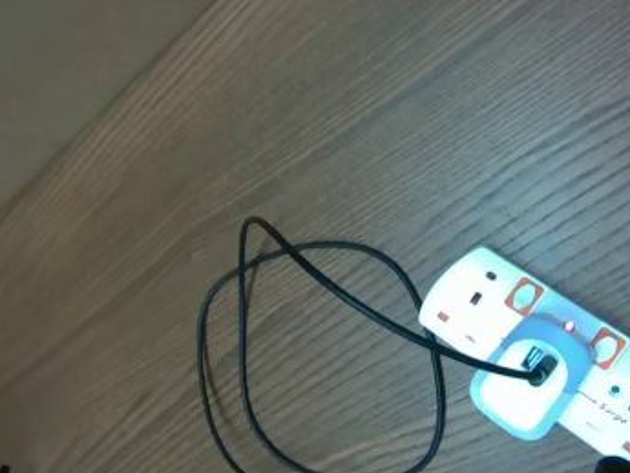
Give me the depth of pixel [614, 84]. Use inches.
The depth is 14.5 in.
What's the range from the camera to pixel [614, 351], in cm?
Pixel [614, 351] sits about 34.5 cm away.
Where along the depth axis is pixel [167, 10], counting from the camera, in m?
Looks like 0.495 m.
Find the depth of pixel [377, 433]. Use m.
Close to 0.432 m.
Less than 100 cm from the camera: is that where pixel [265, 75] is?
Yep
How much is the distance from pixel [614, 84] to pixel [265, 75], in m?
They're about 0.254 m apart.
